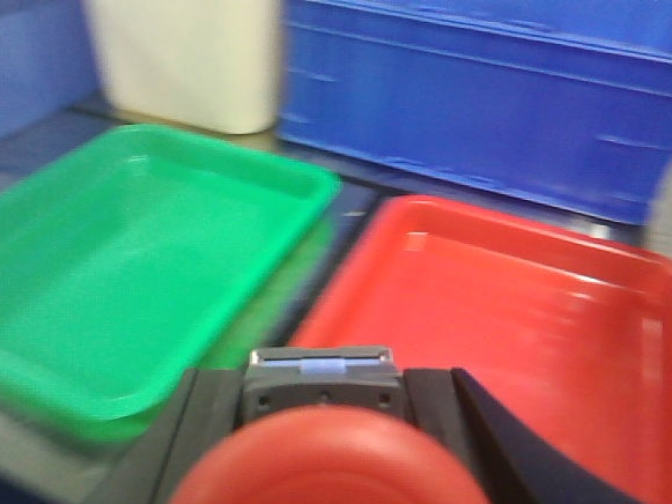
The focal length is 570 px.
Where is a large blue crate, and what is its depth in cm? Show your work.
Pixel: (547, 118)
Edges: (470, 186), (495, 23)
Size in the image = sqrt((495 - 470)^2 + (186 - 23)^2) = 165 px
Actual size: about 16.3 cm
Depth = focal length * actual size / size in the image = 570 * 16.3 / 165 = 56.3 cm
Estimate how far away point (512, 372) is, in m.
0.412
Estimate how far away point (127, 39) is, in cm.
64.8
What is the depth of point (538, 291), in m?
0.483
